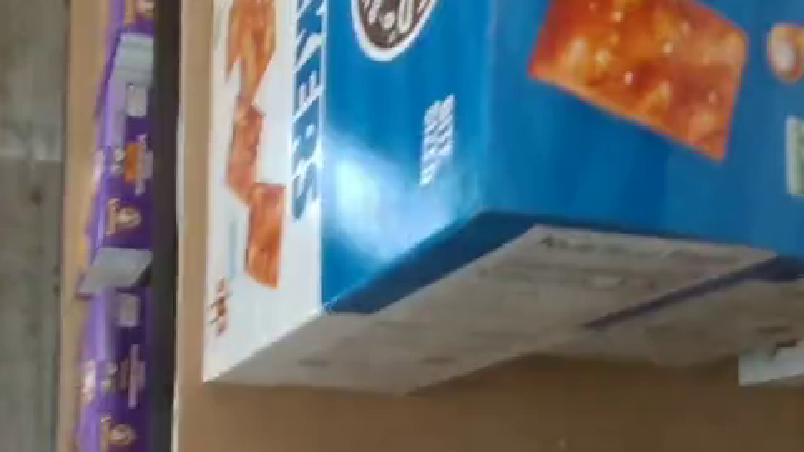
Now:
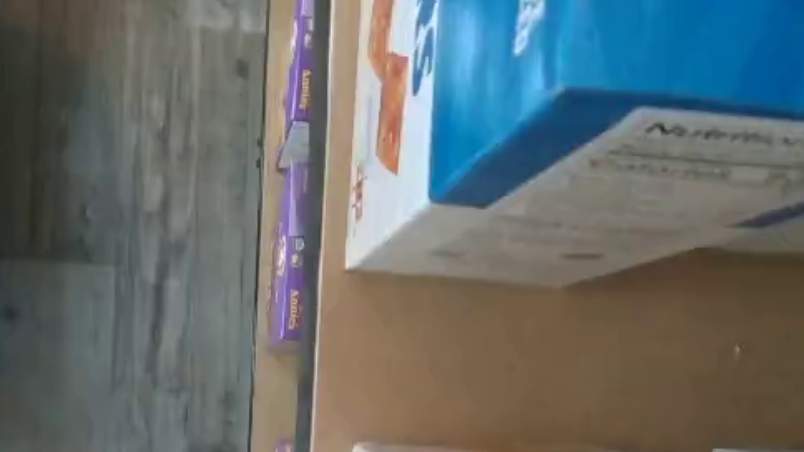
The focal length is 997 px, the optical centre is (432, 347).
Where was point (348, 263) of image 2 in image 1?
[206, 376]
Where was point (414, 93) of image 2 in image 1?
[296, 217]
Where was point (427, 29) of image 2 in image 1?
[309, 162]
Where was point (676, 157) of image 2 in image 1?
[553, 266]
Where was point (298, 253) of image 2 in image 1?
[110, 377]
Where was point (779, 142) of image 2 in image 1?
[635, 254]
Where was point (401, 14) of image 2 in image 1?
[271, 148]
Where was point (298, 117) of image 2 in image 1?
[106, 243]
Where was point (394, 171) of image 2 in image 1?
[272, 286]
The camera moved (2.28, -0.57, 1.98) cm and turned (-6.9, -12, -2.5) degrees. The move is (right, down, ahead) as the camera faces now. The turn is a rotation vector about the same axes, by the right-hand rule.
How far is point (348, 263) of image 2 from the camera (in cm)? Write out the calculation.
Same point in image 1: (206, 376)
Lens distortion: small
With the camera's turn undone = (206, 376) rotated by (6.9, 12, 2.5) degrees = (420, 251)
Disparity in x = 420 - 348 = 72 px
Pixels from centre = 420 - 432 = -12 px
Depth = (focal length * move right - pixels from centre * move ahead) / disparity = (997 * 2.28 - (-12) * 1.98) / 72 = (2273.16 - (-23.76)) / 72 = 2296.92 / 72 = 31.9 cm
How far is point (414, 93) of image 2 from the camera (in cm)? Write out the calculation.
Same point in image 1: (296, 217)
Lens distortion: small
With the camera's turn undone = (296, 217) rotated by (6.9, 12, 2.5) degrees = (514, 92)
Disparity in x = 514 - 414 = 100 px
Pixels from centre = 514 - 432 = 82 px
Depth = (focal length * move right - pixels from centre * move ahead) / disparity = (997 * 2.28 - 82 * 1.98) / 100 = (2273.16 - 162.36) / 100 = 2110.8 / 100 = 21.1 cm
